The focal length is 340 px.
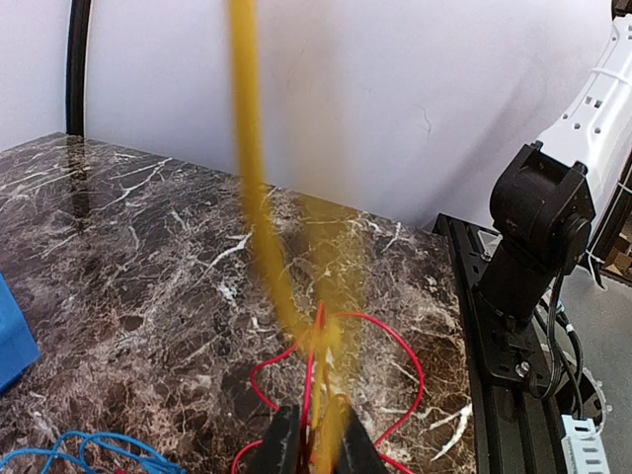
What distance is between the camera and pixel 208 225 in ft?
1.092

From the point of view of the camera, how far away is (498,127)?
0.409 metres

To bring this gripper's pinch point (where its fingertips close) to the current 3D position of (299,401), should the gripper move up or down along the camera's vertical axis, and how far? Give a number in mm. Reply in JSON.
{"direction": "down", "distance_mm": 42}

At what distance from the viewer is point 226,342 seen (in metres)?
0.212

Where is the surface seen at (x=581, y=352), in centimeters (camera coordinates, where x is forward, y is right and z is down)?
(23.3, 25.6, 10.6)

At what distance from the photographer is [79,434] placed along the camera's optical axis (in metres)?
0.128

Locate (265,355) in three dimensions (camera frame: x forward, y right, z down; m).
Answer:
(0.209, -0.028, 0.076)

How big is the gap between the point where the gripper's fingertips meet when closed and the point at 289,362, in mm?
119

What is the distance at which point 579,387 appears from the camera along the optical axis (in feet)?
0.710

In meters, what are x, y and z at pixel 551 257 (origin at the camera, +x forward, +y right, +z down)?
(0.210, 0.184, 0.014)

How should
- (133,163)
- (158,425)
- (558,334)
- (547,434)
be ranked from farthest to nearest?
(133,163) → (558,334) → (547,434) → (158,425)

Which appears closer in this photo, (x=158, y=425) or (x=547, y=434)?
(x=158, y=425)

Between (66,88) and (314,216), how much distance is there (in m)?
0.588

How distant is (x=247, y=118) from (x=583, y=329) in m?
0.541

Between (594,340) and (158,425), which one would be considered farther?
(594,340)

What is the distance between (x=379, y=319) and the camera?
0.262 metres

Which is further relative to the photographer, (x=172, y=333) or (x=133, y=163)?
(x=133, y=163)

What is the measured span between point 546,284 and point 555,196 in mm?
86

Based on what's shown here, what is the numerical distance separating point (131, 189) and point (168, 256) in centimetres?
14.8

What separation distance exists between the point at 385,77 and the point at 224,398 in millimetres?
426

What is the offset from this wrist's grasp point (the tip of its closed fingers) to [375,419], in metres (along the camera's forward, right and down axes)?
(0.088, 0.038, 0.054)

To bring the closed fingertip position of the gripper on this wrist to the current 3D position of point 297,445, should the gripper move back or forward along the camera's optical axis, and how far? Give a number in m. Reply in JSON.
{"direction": "back", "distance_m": 0.020}

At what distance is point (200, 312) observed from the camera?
0.755 feet

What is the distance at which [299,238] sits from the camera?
1.138 feet

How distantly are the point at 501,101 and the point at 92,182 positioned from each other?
552 millimetres

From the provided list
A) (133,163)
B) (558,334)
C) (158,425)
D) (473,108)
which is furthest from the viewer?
(133,163)

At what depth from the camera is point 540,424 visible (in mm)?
182
